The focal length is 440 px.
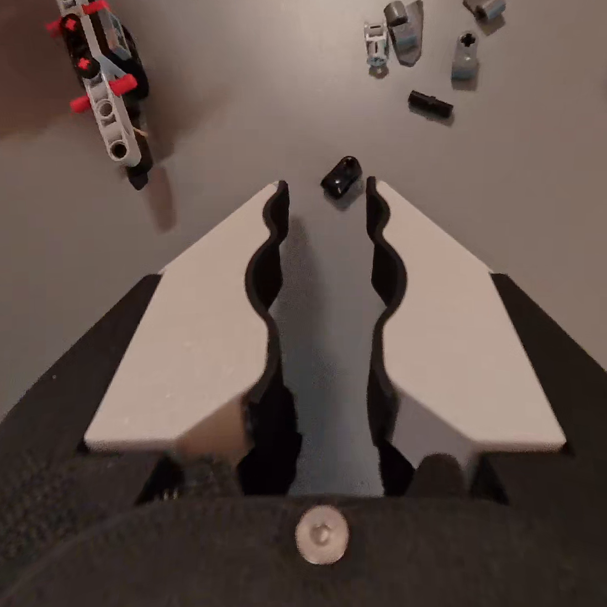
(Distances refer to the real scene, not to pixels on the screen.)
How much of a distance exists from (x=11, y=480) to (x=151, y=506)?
0.070 feet

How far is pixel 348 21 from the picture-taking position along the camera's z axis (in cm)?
15.4

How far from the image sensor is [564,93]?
140 mm

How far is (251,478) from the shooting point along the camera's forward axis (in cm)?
16.8

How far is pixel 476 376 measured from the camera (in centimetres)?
7.4

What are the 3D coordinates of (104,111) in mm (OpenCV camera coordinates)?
(-69, -68, 150)

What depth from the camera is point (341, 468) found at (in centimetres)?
16.2

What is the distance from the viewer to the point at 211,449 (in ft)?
0.234

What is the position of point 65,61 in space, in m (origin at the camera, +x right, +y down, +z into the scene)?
(-0.101, -0.105, 0.179)

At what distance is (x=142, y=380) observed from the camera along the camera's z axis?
76mm

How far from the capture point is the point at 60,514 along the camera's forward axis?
2.43 inches

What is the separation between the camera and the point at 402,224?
0.348ft

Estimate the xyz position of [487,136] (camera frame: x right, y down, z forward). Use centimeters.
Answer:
(6.5, -6.0, 14.6)
